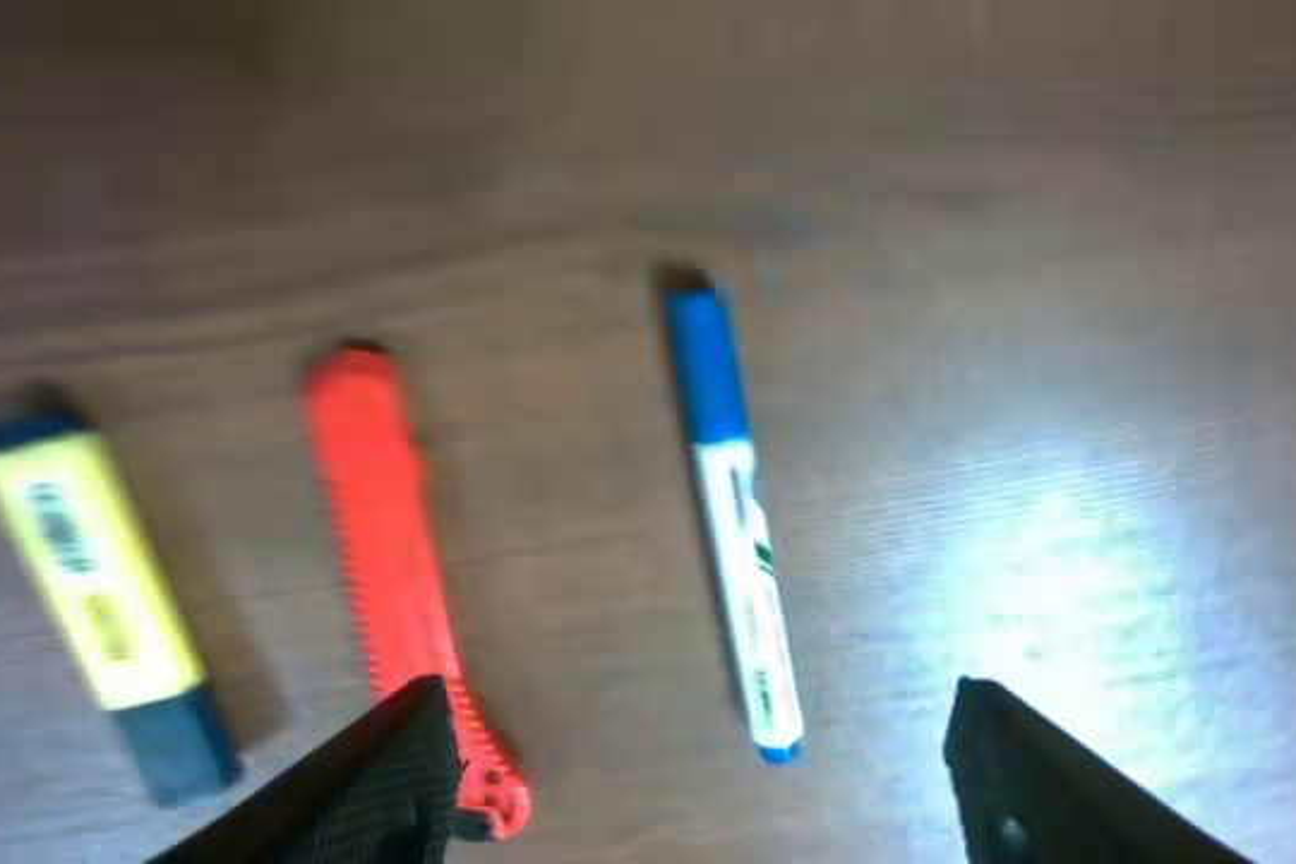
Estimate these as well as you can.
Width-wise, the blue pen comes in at 0.6 inches.
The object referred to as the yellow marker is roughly 4.5 inches long.
